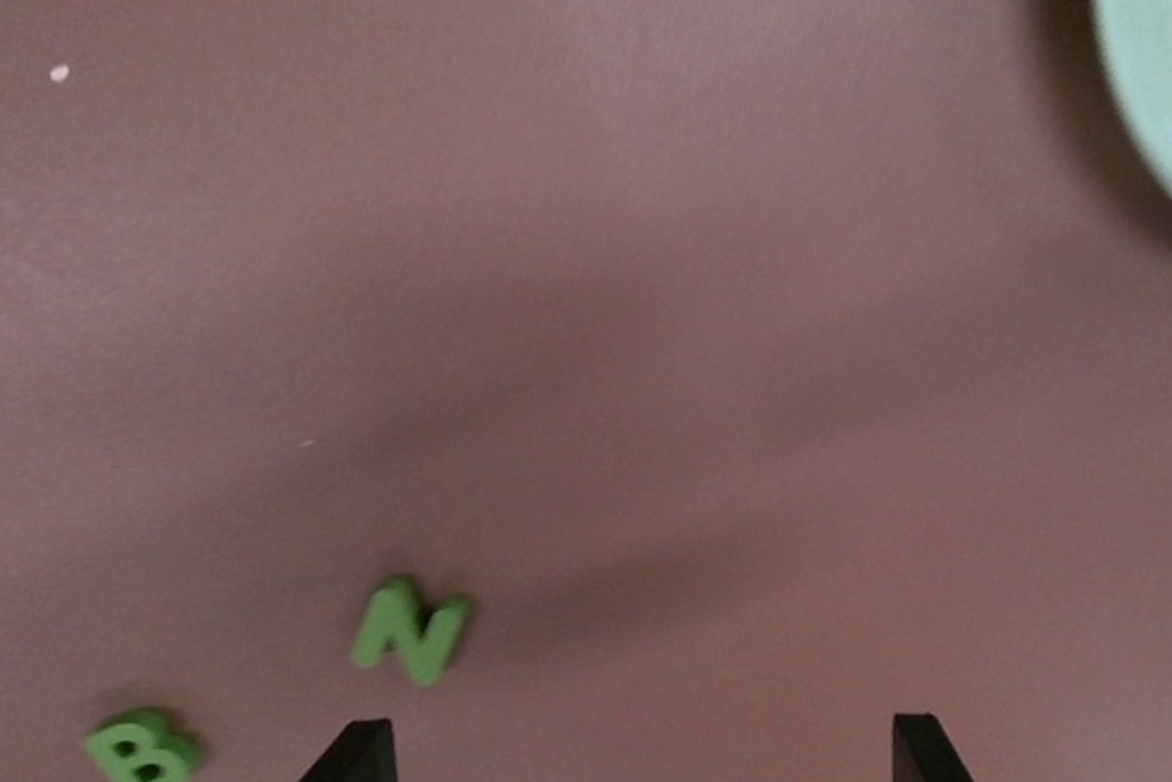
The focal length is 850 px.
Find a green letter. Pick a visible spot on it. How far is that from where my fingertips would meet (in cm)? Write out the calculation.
Where the fingertips would meet: at (644, 730), depth ~ 16.4 cm
Green letter: at (397, 621), depth ~ 28.0 cm
Forward = object depth - fingertip depth = 28.0 - 16.4 = 11.6 cm
Right of the fingertips ~ -9.0 cm
Down from the fingertips ~ 0.6 cm
Straight-line distance = sqrt(forward**2 + right**2 + down**2) = sqrt(11.6**2 + (-9.0)**2 + 0.6**2) = 14.7 cm
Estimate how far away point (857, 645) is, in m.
0.308
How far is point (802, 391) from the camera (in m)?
0.274
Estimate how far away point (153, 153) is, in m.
0.233
